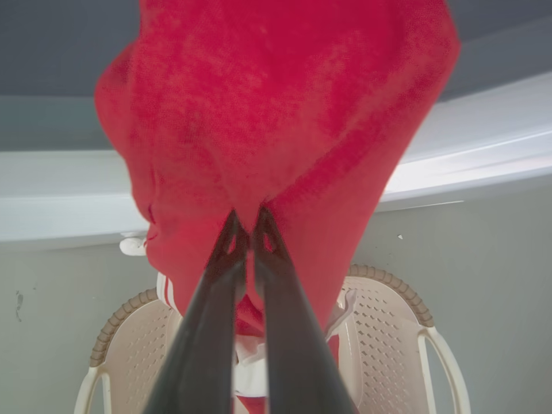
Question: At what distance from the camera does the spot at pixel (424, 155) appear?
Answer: Approximately 6 in.

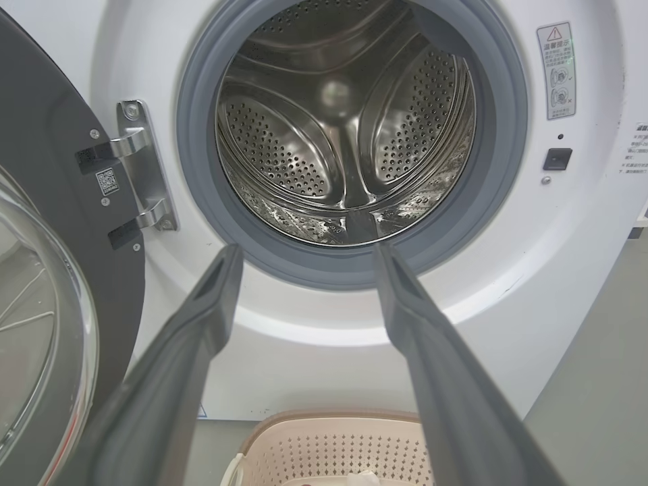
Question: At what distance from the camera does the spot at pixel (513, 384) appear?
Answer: Approximately 20 in.

